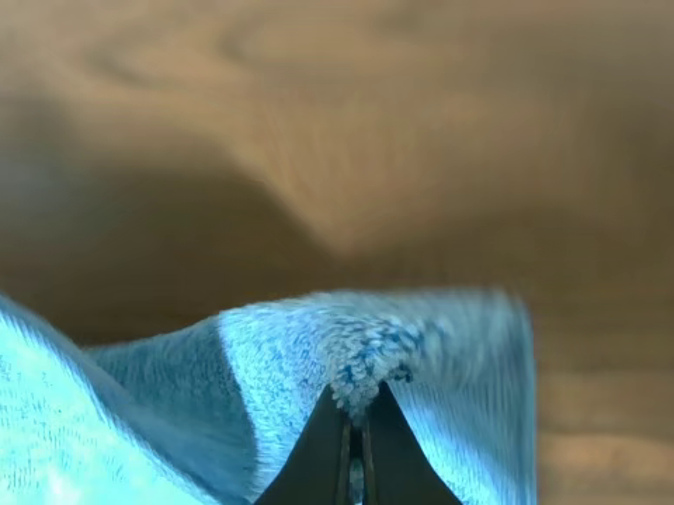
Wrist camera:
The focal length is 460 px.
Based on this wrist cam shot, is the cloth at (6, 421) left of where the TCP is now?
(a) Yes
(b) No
a

